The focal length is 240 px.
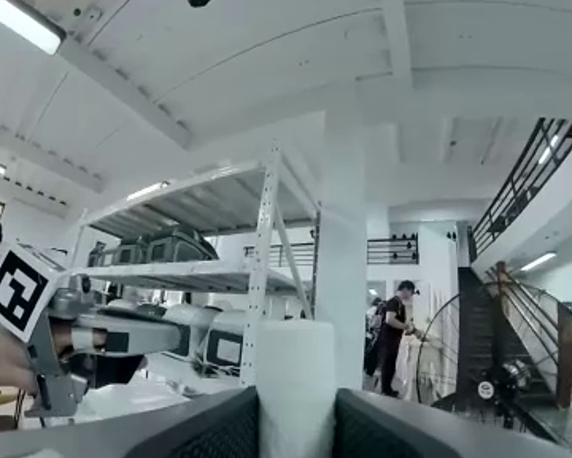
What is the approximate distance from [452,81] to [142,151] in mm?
2821

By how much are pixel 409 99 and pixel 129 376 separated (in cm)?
181.3

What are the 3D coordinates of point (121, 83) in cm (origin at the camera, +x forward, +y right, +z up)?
(159.1, -125.9, 116.2)

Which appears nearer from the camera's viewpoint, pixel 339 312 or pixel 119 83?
pixel 339 312

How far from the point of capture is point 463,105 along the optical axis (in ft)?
4.107

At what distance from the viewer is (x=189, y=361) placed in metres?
0.904

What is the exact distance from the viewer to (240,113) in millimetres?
1981

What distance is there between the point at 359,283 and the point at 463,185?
6.378 metres

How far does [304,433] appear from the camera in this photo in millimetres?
79

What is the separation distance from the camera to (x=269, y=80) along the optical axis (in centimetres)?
166.9

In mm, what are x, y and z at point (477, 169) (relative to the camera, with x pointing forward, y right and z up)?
(5395, 5054, 1814)

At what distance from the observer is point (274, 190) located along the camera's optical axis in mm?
875

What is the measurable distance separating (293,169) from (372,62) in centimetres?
105.2

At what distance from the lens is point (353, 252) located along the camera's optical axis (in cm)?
112.7

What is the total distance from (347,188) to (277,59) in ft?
3.377

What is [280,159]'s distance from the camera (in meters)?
0.938

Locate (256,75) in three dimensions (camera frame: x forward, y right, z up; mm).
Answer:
(1635, -218, 1103)

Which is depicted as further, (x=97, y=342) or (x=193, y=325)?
(x=193, y=325)

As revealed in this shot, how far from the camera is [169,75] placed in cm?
163.2

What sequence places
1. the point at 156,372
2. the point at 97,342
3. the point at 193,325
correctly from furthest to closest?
the point at 193,325, the point at 156,372, the point at 97,342

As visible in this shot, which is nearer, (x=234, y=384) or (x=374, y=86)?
(x=234, y=384)

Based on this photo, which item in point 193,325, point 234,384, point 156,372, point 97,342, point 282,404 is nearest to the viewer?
point 282,404

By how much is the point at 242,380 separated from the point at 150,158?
2.649 m
